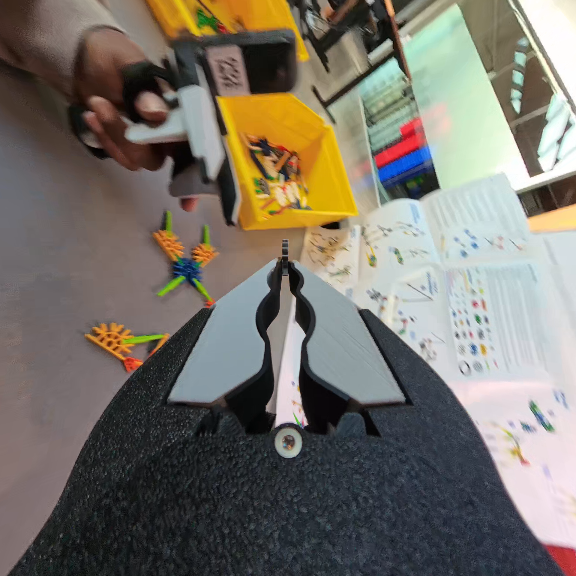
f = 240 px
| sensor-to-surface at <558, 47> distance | 3131 mm |
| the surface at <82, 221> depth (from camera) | 226 mm |
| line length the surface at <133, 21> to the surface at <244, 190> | 253 mm |
